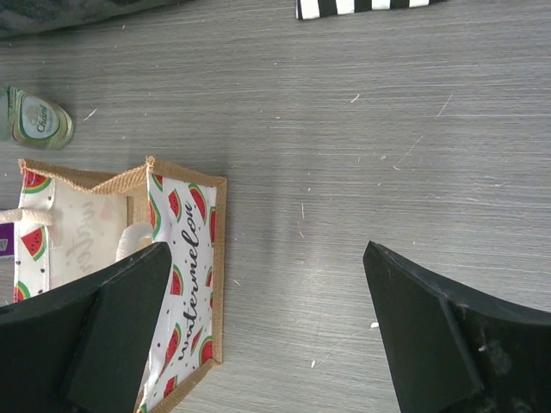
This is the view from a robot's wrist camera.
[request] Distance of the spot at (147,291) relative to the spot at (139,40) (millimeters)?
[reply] Best guess: 416 mm.
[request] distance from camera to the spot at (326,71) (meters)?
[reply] Estimated at 0.379 m.
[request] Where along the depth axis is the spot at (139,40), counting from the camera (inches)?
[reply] Close to 17.0 in.
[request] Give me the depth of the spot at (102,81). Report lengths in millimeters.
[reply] Its depth is about 444 mm.
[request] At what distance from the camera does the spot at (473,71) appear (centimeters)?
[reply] 34.5 cm or so.
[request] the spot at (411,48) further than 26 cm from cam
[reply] Yes.
